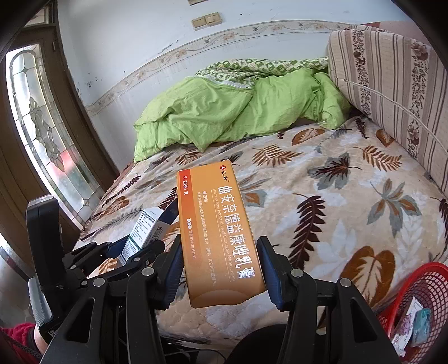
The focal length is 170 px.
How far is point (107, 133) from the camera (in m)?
1.079
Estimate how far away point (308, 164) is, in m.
0.408
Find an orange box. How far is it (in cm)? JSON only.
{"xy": [223, 271], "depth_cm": 9.3}
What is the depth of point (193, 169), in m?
0.135
